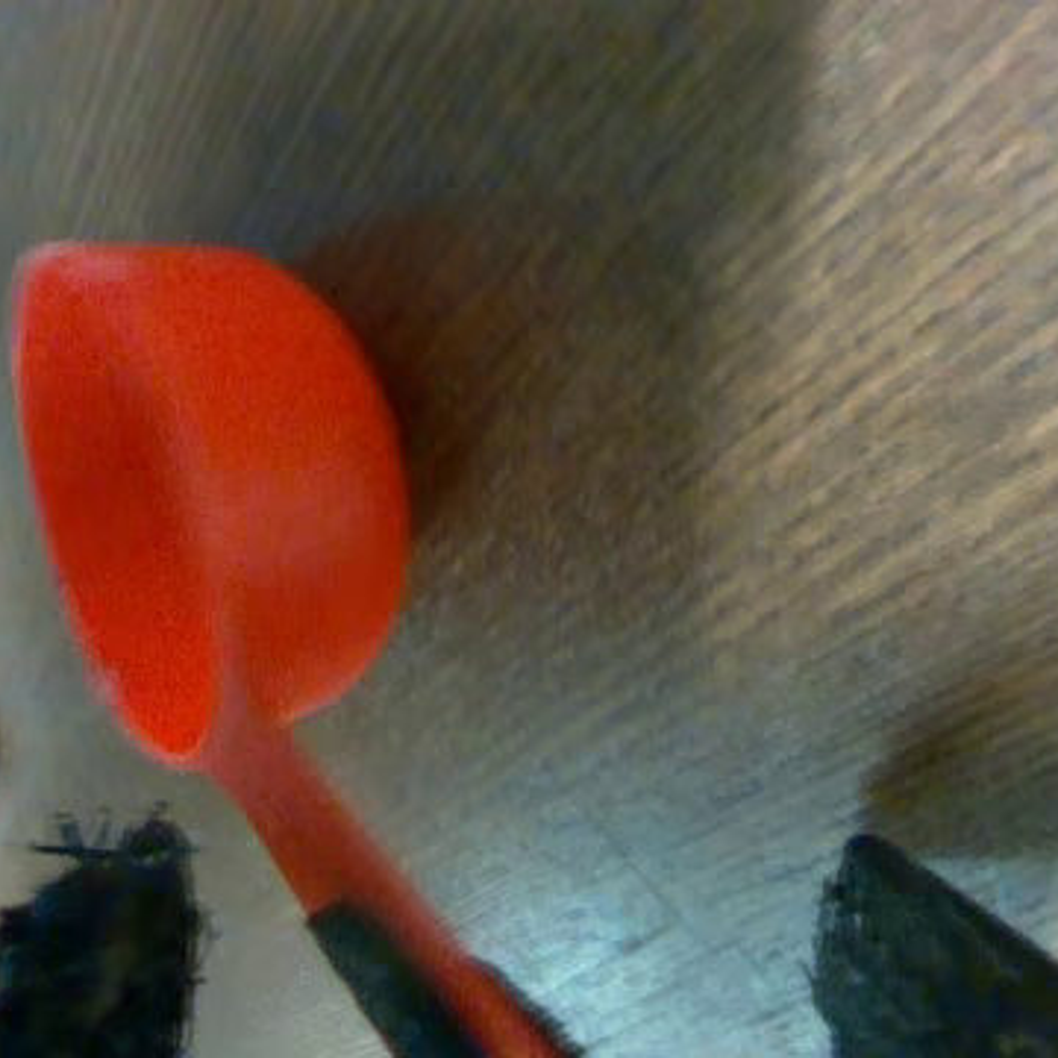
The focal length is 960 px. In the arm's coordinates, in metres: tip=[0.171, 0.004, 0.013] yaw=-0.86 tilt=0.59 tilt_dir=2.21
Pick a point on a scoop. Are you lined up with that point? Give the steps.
Scoop: pixel (207, 415)
Spot straight below the gripper: (635, 758)
Gap right in the image ≈ -0.029 m
Gap up in the image ≈ 0.045 m
Image right, in the arm's axes = (cos(yaw), sin(yaw)) = (cos(-0.86), sin(-0.86)) = (0.652, -0.758)
Image up, in the arm's axes = (-sin(yaw), cos(yaw)) = (0.758, 0.652)
Move = gap right · image right + gap up · image up = -0.029 · (0.652, -0.758) + 0.045 · (0.758, 0.652) = (0.015, 0.051) m
New position = tip + move = (0.171, 0.004) + (0.015, 0.051) = (0.186, 0.055) m
Length of the move = √(0.015² + 0.051²) = 0.053 m
Lined up (within 0.02 m)? 0.053 ≥ 0.02, so no
